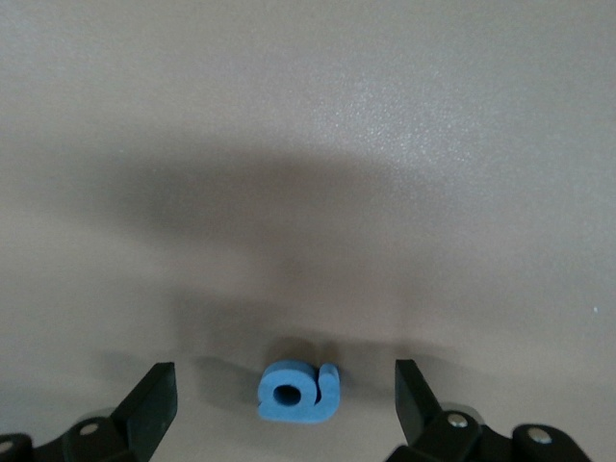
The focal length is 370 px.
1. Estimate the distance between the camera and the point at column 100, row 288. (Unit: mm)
The depth is 148 mm.
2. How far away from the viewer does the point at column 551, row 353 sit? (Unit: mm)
Close to 146 mm.
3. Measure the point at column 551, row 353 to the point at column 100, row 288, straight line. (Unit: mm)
Roughly 181 mm.
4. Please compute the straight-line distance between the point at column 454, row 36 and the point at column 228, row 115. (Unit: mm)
That's roughly 83 mm.
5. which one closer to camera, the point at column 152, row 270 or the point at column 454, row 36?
Closer: the point at column 454, row 36
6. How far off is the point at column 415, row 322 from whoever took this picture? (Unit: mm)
Estimated at 146 mm.
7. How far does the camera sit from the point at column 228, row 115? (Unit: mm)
It's about 134 mm away.
